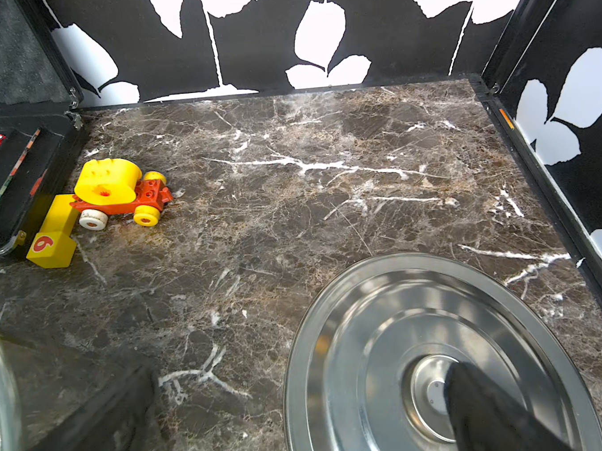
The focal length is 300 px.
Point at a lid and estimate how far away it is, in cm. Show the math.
Position in the image: (383, 323)
Edge pixels: (288, 357), (569, 357)
Apparent size = 569 - 288 = 281 px
Real size ≈ 26.1 cm
Distance = focal length · real size / apparent size = 300 · 26.1 / 281 = 27.9 cm
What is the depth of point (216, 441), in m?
0.26
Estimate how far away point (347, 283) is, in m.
0.32
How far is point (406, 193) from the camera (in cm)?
38.1
